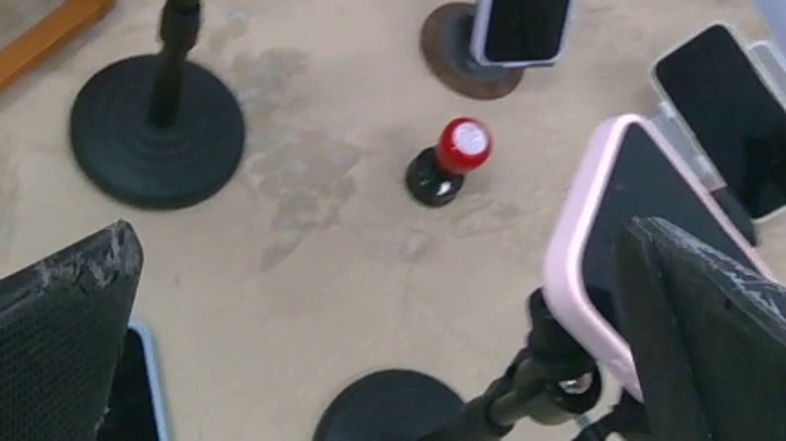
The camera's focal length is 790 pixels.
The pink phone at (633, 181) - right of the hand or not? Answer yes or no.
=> Yes
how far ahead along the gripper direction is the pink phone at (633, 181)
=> Looks like 62 millimeters.
